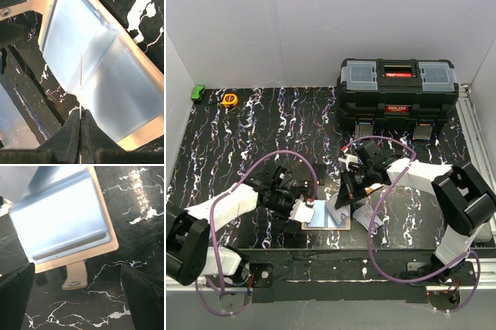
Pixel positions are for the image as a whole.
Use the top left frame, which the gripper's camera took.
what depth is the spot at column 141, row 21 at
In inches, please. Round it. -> ~5 in
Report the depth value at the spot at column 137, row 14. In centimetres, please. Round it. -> ~14 cm
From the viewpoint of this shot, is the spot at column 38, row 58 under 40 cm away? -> yes
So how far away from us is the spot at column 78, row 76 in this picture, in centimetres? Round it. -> ~20 cm
